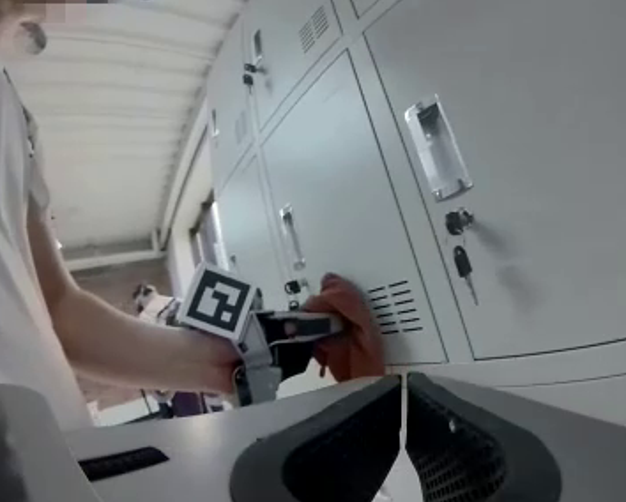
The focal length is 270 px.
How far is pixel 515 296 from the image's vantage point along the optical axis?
18.1 centimetres

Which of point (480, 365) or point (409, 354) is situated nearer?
point (480, 365)

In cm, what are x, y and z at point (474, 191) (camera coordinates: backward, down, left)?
(-20.3, -5.4, -14.0)

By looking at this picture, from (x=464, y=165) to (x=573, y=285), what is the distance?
0.142 meters

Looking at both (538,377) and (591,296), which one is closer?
(591,296)

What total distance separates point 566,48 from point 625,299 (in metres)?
0.210

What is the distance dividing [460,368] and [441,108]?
26.6cm

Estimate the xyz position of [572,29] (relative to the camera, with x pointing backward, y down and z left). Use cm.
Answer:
(-10.8, -18.6, -19.1)

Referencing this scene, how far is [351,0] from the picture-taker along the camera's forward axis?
0.302m

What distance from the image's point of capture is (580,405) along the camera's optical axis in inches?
5.25

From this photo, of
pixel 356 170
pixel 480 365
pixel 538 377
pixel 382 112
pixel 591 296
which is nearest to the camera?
pixel 591 296

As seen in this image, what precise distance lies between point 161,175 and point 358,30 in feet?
11.167

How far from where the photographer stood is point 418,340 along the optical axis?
0.271 meters

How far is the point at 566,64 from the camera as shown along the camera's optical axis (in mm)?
120

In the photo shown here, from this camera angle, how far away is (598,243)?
0.403 ft

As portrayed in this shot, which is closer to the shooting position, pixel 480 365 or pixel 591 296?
pixel 591 296

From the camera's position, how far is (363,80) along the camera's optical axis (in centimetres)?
29.6

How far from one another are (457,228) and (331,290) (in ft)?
0.594

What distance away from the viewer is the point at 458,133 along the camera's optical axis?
208 mm

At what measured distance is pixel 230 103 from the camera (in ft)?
2.142

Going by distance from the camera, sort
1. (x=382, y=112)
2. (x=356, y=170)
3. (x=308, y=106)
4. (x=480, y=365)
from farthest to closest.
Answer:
1. (x=308, y=106)
2. (x=356, y=170)
3. (x=382, y=112)
4. (x=480, y=365)

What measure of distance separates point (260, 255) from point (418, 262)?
36.8 cm

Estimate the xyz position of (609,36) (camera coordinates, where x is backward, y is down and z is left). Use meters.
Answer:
(-0.085, -0.172, -0.209)
